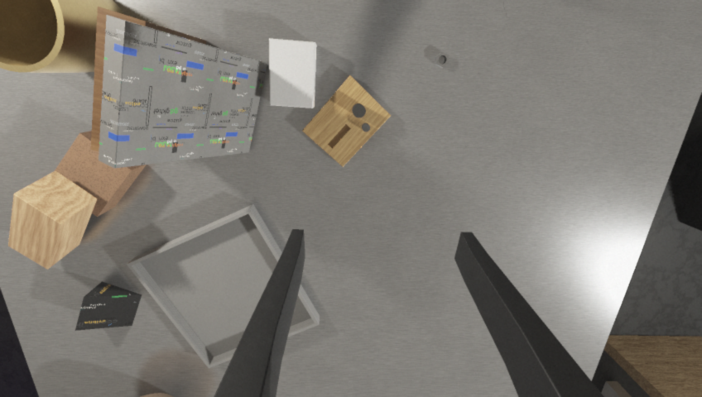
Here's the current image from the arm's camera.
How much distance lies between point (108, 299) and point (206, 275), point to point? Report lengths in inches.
4.8 inches
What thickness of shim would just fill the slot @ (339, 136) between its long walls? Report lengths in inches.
0.3 inches
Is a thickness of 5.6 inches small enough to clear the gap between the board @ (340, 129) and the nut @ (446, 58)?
no
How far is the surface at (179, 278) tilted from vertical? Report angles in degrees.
90°
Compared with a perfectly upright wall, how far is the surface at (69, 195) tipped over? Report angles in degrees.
23°
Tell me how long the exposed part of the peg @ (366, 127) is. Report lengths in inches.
0.3 inches
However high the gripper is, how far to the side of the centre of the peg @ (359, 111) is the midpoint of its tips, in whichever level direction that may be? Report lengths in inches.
2.1 inches
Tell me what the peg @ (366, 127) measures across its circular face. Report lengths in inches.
0.3 inches
